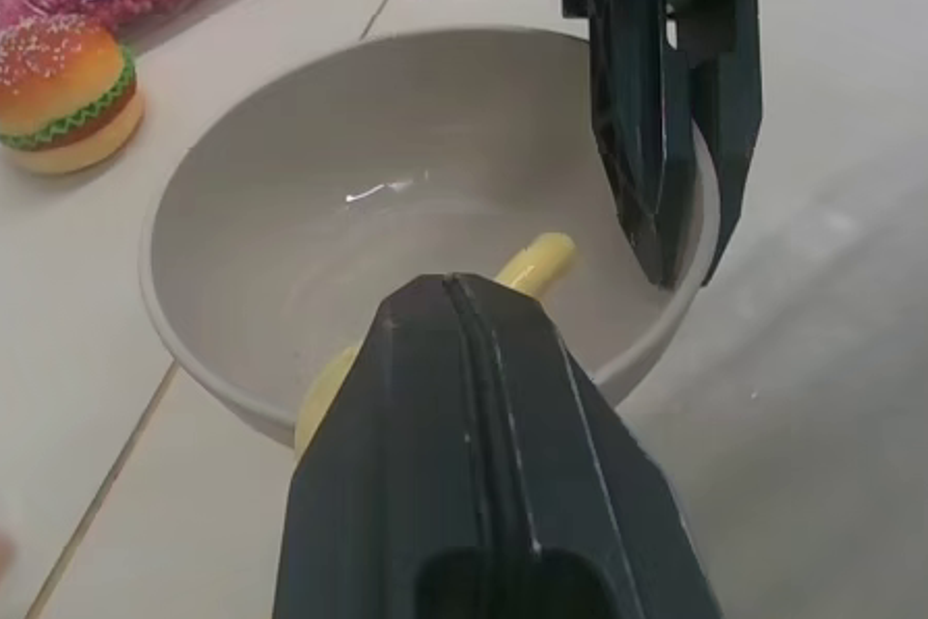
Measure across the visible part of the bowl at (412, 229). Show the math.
Actual size ≈ 13.9 cm
Edge pixels: (141, 262), (716, 193)
Apparent size = √((716 − 141)² + (262 − 193)²) = 579 px
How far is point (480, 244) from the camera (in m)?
0.236
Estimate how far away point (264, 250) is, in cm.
24.3
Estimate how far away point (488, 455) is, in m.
0.062
